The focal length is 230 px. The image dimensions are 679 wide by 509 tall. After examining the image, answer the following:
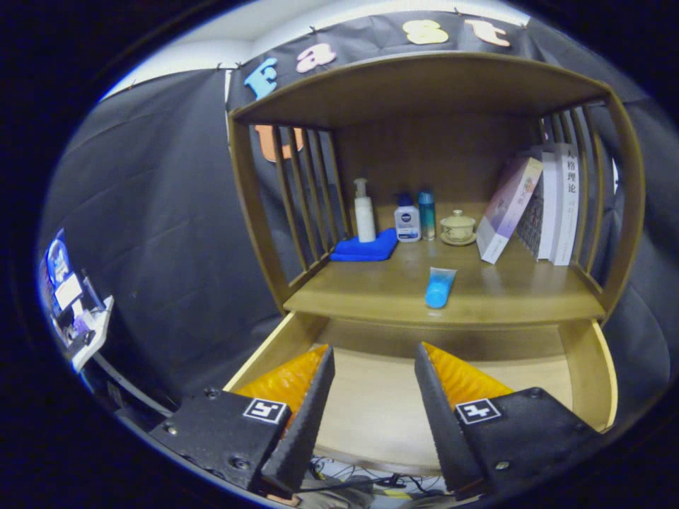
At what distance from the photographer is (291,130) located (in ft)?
1.302

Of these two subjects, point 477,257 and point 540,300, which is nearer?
point 540,300

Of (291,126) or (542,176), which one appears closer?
(542,176)

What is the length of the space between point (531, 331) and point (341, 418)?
0.385 m

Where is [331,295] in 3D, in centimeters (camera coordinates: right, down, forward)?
(-1.6, 8.1, 39.3)

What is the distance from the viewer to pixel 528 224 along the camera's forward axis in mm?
357

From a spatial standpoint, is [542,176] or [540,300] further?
[542,176]

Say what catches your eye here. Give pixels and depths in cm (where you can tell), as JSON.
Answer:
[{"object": "blue tube", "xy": [439, 287], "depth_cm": 28.9}, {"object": "countertop", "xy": [522, 297], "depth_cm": 24.7}, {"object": "pulled-out drawer", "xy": [589, 367]}, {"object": "cup", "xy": [457, 227], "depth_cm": 44.2}]

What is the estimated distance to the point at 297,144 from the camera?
41.5 centimetres

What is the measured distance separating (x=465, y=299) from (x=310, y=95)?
428mm

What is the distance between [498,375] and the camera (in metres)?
0.242

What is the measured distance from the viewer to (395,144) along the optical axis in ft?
1.621

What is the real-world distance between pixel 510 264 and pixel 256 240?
0.450 meters

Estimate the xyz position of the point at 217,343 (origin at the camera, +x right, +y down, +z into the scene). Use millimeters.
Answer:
(-699, 540, 1025)

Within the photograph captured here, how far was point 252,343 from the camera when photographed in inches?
47.35

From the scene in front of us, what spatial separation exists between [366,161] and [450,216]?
0.272m

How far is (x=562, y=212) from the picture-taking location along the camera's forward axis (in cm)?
23.9

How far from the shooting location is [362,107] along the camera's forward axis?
1.170 feet
